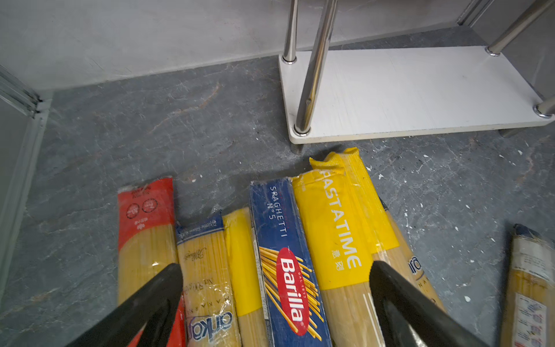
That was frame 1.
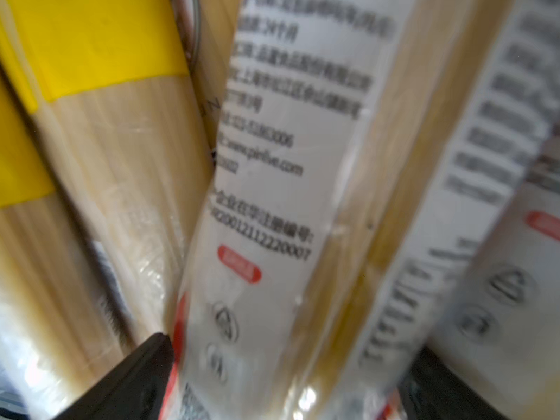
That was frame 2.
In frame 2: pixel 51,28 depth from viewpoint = 0.061 meters
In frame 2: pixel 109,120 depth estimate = 0.068 meters
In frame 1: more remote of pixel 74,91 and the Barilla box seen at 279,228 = pixel 74,91
